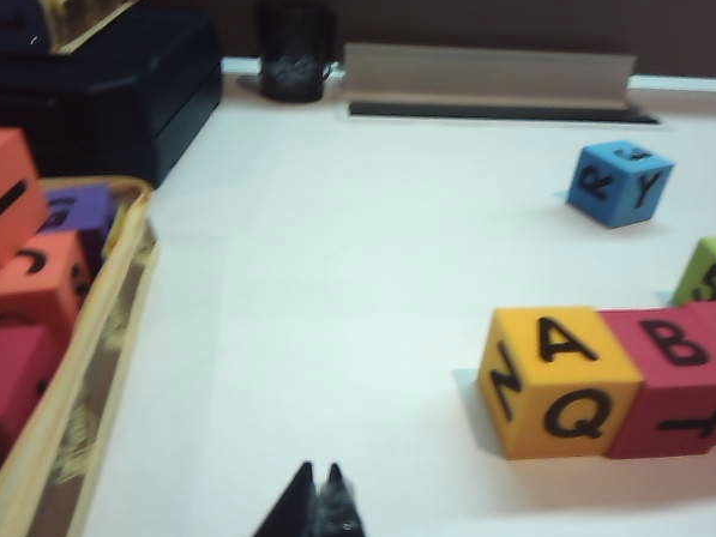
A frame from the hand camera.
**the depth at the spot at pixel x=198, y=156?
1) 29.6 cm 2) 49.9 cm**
2

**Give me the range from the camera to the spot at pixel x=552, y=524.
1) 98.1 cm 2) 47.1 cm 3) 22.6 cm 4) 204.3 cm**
3

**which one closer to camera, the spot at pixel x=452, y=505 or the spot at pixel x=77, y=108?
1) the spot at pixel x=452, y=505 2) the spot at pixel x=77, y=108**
1

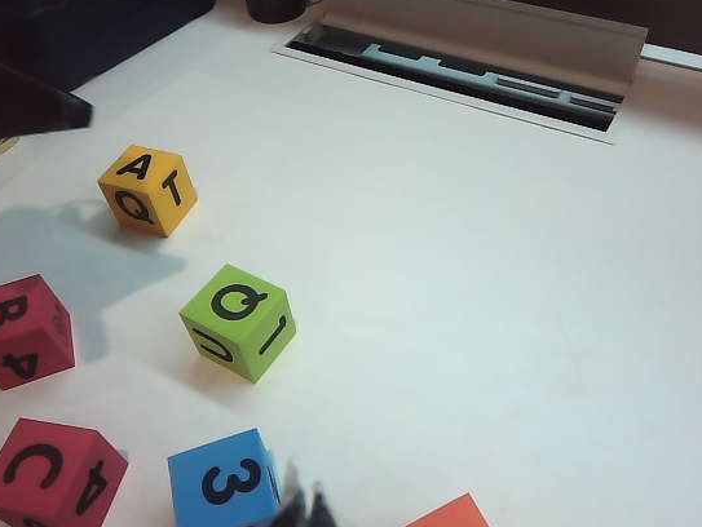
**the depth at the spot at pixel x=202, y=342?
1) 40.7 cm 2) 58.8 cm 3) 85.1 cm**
1

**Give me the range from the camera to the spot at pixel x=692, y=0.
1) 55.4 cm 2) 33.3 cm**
1

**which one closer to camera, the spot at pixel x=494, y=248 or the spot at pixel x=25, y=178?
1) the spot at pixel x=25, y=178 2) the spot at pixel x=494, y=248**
2

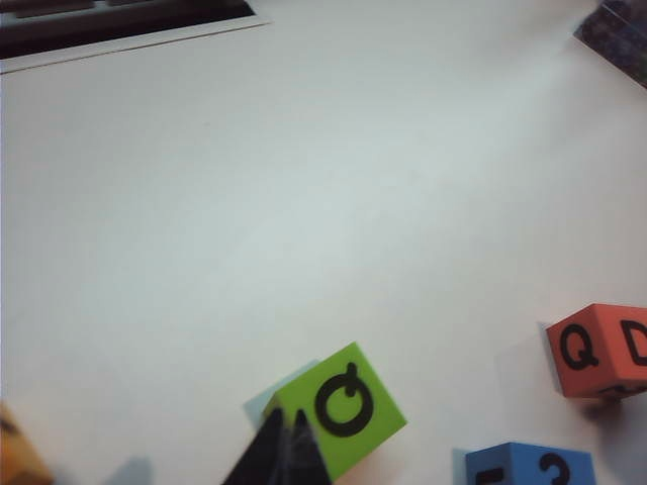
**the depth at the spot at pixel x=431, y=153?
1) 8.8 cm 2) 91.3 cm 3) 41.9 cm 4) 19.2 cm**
3

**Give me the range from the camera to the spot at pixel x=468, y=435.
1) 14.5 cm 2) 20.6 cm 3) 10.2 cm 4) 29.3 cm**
4

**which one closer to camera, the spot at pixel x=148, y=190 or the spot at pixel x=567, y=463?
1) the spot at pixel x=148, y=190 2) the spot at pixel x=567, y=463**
2

